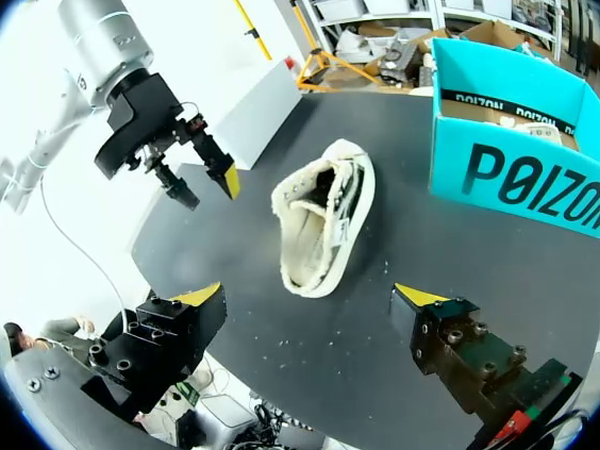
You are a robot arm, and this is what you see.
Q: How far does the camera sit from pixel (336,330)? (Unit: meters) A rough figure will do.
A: It's about 0.28 meters away.
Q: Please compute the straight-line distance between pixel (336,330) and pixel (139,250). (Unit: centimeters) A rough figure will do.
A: Around 65 centimeters.
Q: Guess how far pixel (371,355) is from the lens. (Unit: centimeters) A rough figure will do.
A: 25 centimeters or so.
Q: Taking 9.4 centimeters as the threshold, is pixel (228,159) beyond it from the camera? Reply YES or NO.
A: YES
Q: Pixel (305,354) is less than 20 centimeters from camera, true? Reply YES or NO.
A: NO
